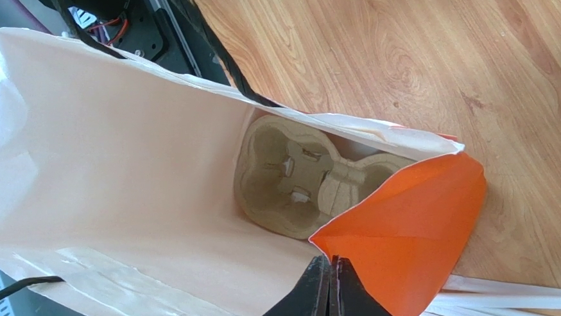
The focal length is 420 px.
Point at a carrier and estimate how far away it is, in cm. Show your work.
Pixel: (296, 176)
Opposite edges: (299, 240), (331, 141)
Apparent span = √((331 − 299)² + (240 − 141)²) = 104 px
Actual span ≈ 10.4 cm
Depth = focal length × actual span / apparent span = 420 × 10.4 / 104 = 42.0 cm
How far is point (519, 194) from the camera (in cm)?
34.8
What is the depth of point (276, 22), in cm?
43.4
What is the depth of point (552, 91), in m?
0.34
